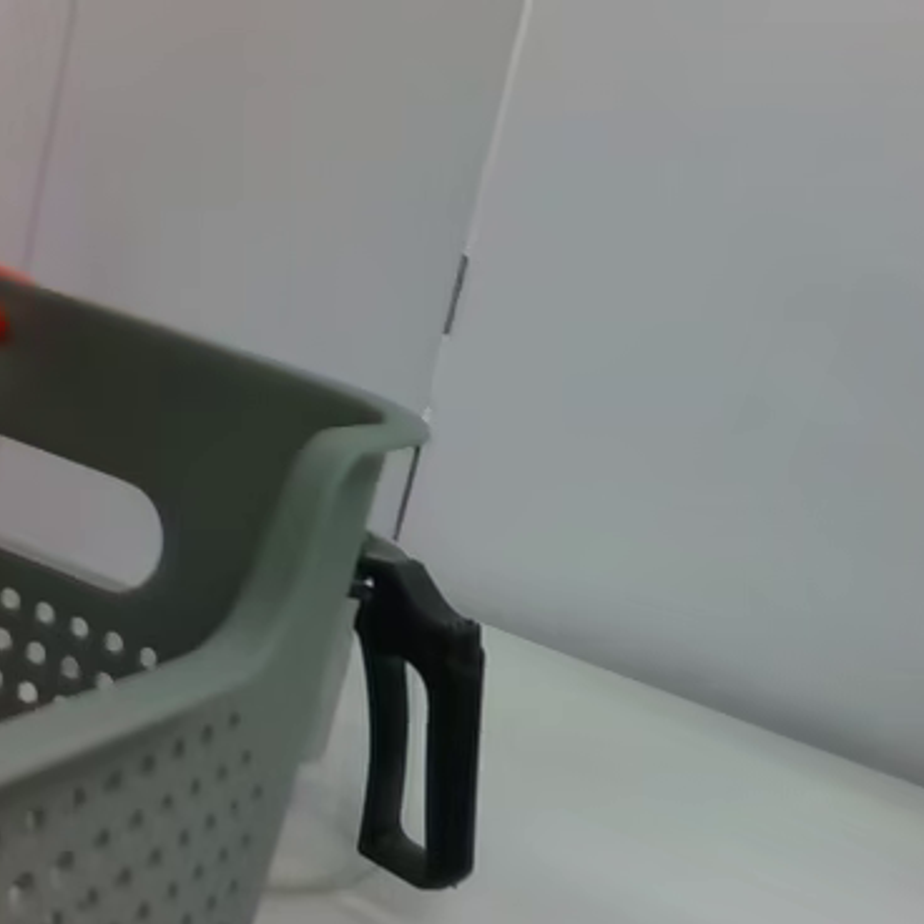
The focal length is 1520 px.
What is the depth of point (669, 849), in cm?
66.0
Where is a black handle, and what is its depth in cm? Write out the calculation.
Pixel: (410, 626)
Edge pixels: (418, 562), (424, 886)
Apparent size = sqrt((424 - 418)^2 + (886 - 562)^2) = 324 px
True size ≈ 11.0 cm
Depth = focal length * true size / apparent size = 1520 * 11.0 / 324 = 51.6 cm
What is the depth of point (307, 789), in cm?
61.0
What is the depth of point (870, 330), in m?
0.860
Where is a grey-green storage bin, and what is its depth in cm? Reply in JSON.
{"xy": [23, 767], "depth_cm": 19.3}
